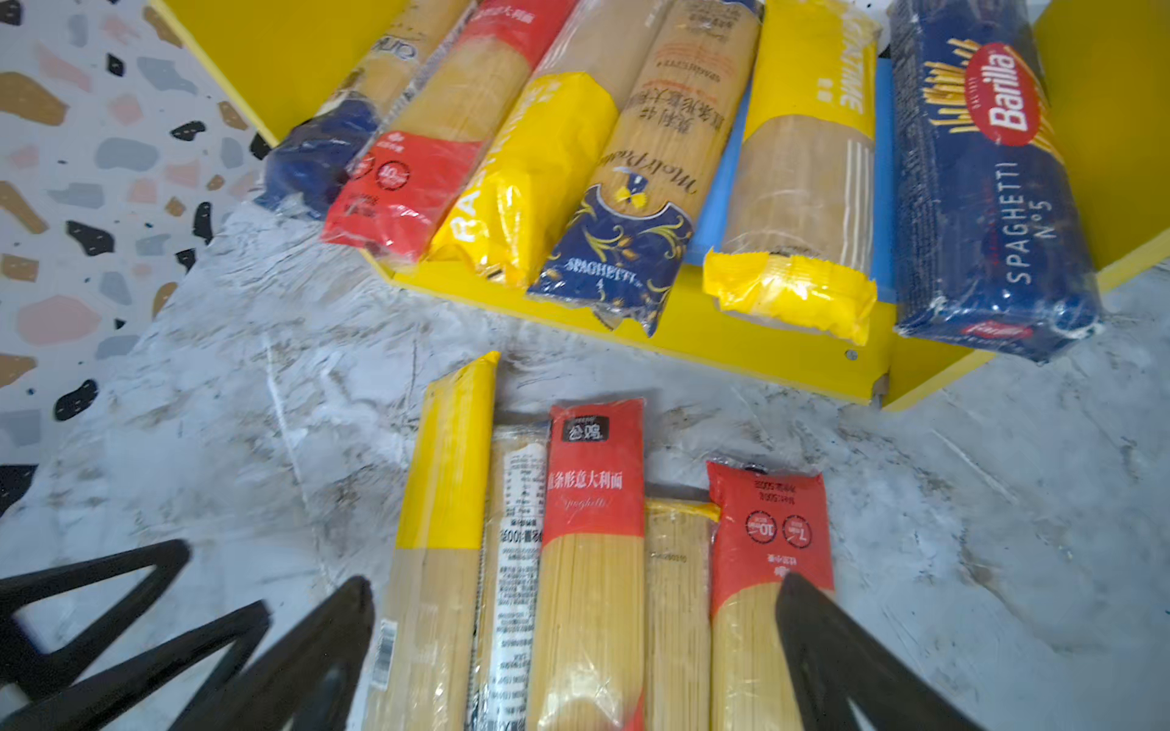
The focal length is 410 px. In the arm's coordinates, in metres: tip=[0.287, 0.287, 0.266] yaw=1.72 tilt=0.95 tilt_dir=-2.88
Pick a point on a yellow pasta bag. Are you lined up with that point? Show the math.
Yellow pasta bag: at (786, 270)
Where the gripper would land, going straight down: (620, 588)
Offset right in the picture ≈ 0.098 m
Offset up in the picture ≈ 0.133 m
Picture right, in the arm's axes = (cos(yaw), sin(yaw)) = (cos(1.72), sin(1.72)) = (-0.149, 0.989)
Picture up, in the arm's axes = (-sin(yaw), cos(yaw)) = (-0.989, -0.149)
Move = offset right · picture right + offset up · picture up = 0.098 · (-0.149, 0.989) + 0.133 · (-0.989, -0.149) = (-0.146, 0.077) m
Goal = tip + move = (0.287, 0.287) + (-0.146, 0.077) = (0.141, 0.364) m
Distance to move = √((-0.146)² + 0.077²) = 0.165 m
Lined up (within 0.02 m)? 0.165 ≥ 0.02, so no
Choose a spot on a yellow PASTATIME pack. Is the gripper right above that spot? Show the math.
Yellow PASTATIME pack: at (818, 49)
Where the gripper would land, going straight down: (620, 588)
Offset right in the picture ≈ 0.157 m
Offset up in the picture ≈ 0.301 m
Picture right, in the arm's axes = (cos(yaw), sin(yaw)) = (cos(1.72), sin(1.72)) = (-0.149, 0.989)
Picture up, in the arm's axes = (-sin(yaw), cos(yaw)) = (-0.989, -0.149)
Move = offset right · picture right + offset up · picture up = 0.157 · (-0.149, 0.989) + 0.301 · (-0.989, -0.149) = (-0.321, 0.110) m
Goal = tip + move = (0.287, 0.287) + (-0.321, 0.110) = (-0.034, 0.397) m
Distance to move = √((-0.321)² + 0.110²) = 0.339 m
Lined up (within 0.02 m)? 0.339 ≥ 0.02, so no
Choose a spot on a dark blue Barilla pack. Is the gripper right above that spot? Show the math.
Dark blue Barilla pack: at (993, 265)
Where the gripper would land, going straight down: (620, 588)
Offset right in the picture ≈ 0.185 m
Offset up in the picture ≈ 0.124 m
Picture right, in the arm's axes = (cos(yaw), sin(yaw)) = (cos(1.72), sin(1.72)) = (-0.149, 0.989)
Picture up, in the arm's axes = (-sin(yaw), cos(yaw)) = (-0.989, -0.149)
Move = offset right · picture right + offset up · picture up = 0.185 · (-0.149, 0.989) + 0.124 · (-0.989, -0.149) = (-0.150, 0.164) m
Goal = tip + move = (0.287, 0.287) + (-0.150, 0.164) = (0.137, 0.451) m
Distance to move = √((-0.150)² + 0.164²) = 0.222 m
Lined up (within 0.02 m)? 0.222 ≥ 0.02, so no
